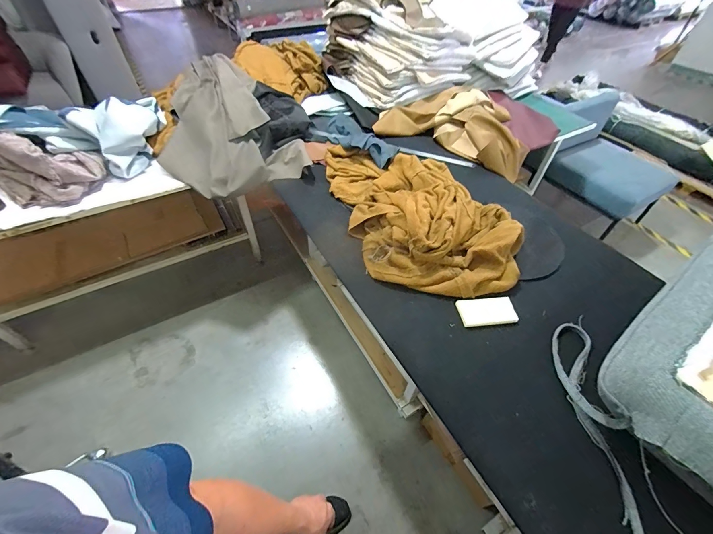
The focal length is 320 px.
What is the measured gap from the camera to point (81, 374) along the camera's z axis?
59.81 inches

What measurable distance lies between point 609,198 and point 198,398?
2.515m

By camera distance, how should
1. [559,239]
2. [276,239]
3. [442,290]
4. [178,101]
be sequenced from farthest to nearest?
[276,239] > [178,101] > [559,239] > [442,290]

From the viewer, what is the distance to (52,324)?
155.5 centimetres

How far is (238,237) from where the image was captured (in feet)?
5.908

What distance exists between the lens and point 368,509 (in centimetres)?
123.9

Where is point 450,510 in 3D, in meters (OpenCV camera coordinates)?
(0.359, 0.933, 1.225)

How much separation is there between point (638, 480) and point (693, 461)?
181 millimetres

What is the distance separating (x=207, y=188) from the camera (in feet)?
4.575

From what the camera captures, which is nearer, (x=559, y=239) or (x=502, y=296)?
(x=502, y=296)

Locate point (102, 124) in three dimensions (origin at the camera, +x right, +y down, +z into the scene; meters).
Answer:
(-1.053, -0.592, 1.326)

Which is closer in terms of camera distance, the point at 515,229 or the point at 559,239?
the point at 515,229

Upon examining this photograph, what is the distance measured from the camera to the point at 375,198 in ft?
4.214

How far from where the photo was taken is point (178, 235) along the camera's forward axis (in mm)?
1704

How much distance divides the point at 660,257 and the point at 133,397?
10.427ft

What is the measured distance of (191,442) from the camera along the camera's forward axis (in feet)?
4.408

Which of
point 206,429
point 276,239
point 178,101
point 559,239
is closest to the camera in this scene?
point 559,239

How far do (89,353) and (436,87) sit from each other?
7.340 ft

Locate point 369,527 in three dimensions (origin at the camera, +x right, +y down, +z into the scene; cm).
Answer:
(4.8, 98.6, 120.7)

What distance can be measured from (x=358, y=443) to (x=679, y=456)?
1.069 meters

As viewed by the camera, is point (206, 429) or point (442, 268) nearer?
point (442, 268)

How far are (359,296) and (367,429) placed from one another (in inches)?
29.55

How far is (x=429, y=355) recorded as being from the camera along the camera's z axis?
0.953 m
